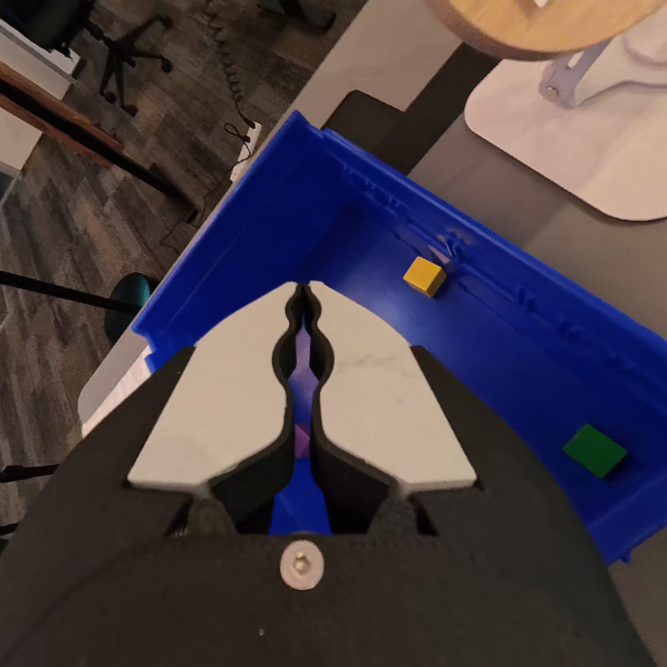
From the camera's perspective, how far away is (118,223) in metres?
2.00

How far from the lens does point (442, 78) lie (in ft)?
1.01

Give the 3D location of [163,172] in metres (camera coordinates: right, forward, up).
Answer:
(-0.954, 1.874, 0.901)

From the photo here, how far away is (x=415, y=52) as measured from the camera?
1.068 feet

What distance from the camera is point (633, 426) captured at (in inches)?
8.47

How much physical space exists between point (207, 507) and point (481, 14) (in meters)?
0.14

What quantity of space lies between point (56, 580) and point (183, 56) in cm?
275.7

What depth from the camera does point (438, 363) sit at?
92 millimetres

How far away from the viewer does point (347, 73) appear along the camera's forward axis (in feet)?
1.18

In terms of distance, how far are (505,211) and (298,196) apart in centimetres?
15.6

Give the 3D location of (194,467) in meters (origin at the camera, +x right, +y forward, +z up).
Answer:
(-0.026, 0.065, -0.024)

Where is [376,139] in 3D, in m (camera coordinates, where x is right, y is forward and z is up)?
(0.038, 0.329, 0.182)

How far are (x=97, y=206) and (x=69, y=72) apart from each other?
154.9cm

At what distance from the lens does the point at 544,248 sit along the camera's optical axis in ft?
0.83

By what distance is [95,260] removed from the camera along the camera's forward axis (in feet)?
6.68

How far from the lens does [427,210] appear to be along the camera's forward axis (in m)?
0.20

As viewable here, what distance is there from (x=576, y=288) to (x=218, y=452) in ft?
0.50

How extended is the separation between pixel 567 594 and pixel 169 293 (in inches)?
11.29
